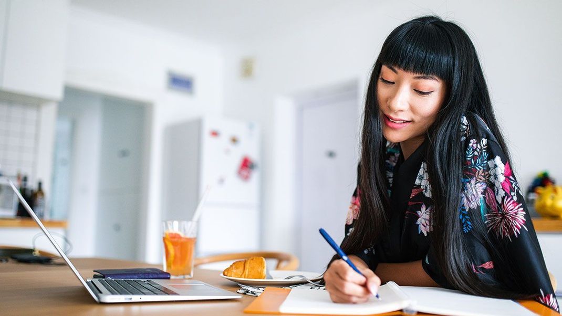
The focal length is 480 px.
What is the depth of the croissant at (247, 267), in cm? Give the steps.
Opposite edges: (222, 272), (266, 272)
Real size ~ 9.5 cm
Apparent size = 266 - 222 = 44 px
Depth = focal length * real size / apparent size = 480 * 9.5 / 44 = 103.6 cm
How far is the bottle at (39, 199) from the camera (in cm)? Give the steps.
Opposite edges: (40, 180), (38, 217)
Real size ~ 25.2 cm
Apparent size = sqrt((40 - 38)**2 + (217 - 180)**2) = 37 px
Depth = focal length * real size / apparent size = 480 * 25.2 / 37 = 326.9 cm
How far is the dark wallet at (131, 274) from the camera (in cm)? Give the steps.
Opposite edges: (93, 274), (169, 274)
Real size ~ 15.9 cm
Apparent size = 169 - 93 = 76 px
Depth = focal length * real size / apparent size = 480 * 15.9 / 76 = 100.4 cm
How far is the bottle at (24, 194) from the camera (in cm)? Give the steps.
Opposite edges: (25, 175), (22, 218)
Real size ~ 28.6 cm
Apparent size = sqrt((25 - 22)**2 + (218 - 175)**2) = 43 px
Depth = focal length * real size / apparent size = 480 * 28.6 / 43 = 319.3 cm
